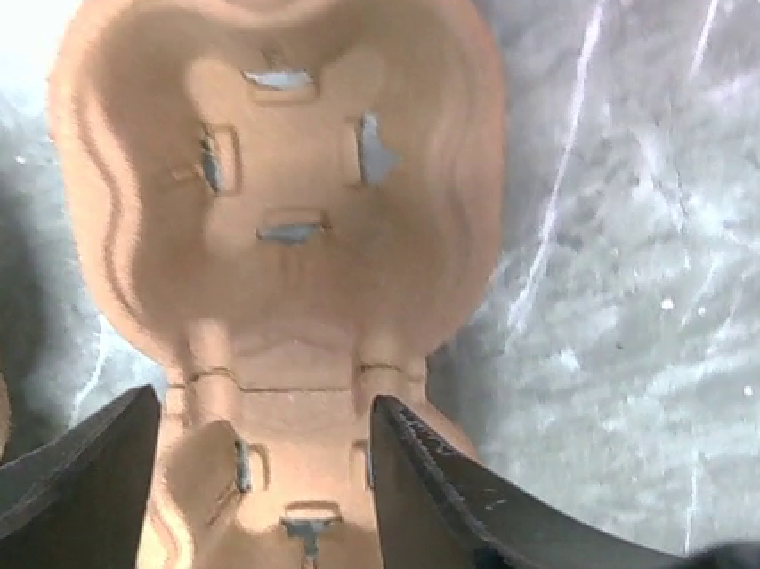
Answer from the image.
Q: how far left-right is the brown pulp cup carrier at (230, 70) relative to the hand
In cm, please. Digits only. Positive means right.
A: -1.2
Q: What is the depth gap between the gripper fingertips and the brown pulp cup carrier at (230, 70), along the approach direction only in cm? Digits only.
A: 9.7
